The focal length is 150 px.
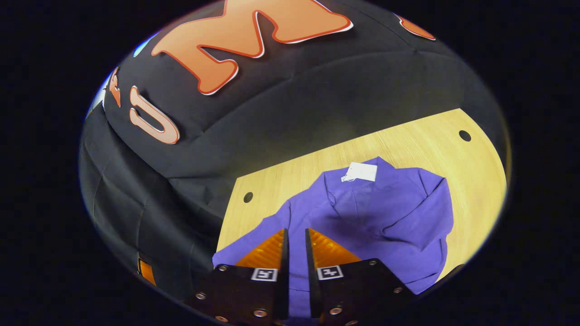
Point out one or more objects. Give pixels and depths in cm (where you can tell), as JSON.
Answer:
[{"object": "garment", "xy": [380, 222], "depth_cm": 25.1}, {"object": "table", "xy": [435, 145]}]

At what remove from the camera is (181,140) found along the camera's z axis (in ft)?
1.304

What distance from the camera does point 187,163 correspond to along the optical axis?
53.6cm

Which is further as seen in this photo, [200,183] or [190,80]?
[200,183]

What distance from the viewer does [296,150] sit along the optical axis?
0.508 meters

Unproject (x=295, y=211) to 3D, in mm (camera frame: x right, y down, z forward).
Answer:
(13, 141, 389)

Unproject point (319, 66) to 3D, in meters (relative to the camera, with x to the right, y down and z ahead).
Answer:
(0.056, -0.222, 0.215)

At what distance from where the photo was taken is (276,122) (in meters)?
0.367

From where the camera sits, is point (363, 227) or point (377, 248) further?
point (363, 227)

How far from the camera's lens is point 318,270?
6.3 centimetres

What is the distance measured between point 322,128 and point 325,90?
14.4cm

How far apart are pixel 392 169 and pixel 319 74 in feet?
1.012

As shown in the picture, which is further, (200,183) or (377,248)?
(200,183)

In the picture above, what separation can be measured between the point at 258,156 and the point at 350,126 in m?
0.340

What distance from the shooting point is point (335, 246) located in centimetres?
9.8

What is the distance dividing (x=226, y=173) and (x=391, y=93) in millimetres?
728

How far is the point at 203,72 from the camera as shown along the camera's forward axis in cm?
19.6

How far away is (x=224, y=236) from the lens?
499 mm
